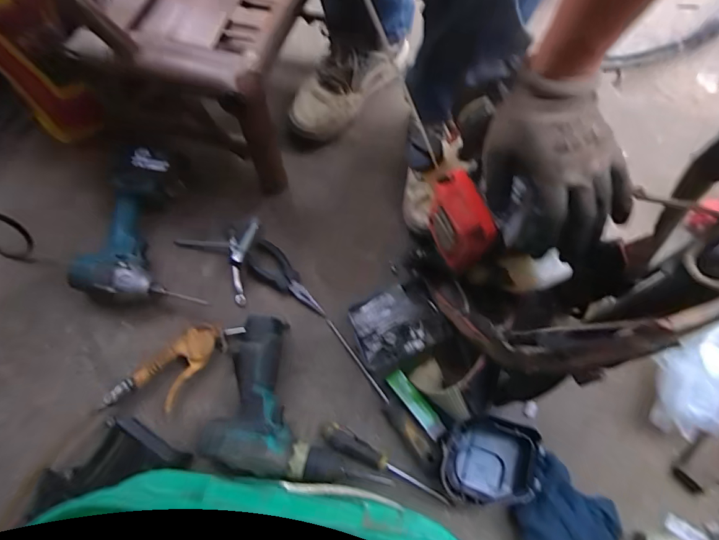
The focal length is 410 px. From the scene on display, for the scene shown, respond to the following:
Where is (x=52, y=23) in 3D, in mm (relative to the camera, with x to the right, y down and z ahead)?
(-438, -352, 590)

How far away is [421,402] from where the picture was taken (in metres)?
0.576

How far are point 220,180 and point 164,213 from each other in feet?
0.436

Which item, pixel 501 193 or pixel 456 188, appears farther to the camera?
pixel 456 188

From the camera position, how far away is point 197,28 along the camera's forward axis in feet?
1.936

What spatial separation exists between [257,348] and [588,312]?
0.456 metres

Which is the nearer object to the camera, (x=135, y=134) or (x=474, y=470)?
(x=474, y=470)

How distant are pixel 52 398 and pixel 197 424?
9.01 inches

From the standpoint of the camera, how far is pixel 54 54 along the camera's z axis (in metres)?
0.615

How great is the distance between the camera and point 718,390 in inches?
20.11

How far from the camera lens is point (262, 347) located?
573 mm

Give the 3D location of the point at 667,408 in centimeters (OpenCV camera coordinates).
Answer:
(40.4, 18.2, 54.2)

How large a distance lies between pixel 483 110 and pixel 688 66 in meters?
0.890

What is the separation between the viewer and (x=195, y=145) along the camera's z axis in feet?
2.308

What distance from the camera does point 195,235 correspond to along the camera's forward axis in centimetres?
71.0

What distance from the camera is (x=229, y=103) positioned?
0.537 meters

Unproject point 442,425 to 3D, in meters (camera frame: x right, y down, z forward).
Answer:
(0.114, 0.213, 0.567)

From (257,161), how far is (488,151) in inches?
15.36

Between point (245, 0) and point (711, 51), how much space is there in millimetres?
1081

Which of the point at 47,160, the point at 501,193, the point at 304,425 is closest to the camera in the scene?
the point at 501,193

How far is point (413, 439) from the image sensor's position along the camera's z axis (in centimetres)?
55.3

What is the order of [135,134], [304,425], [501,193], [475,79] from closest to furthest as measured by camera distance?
1. [501,193]
2. [475,79]
3. [304,425]
4. [135,134]

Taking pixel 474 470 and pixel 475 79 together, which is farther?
pixel 474 470
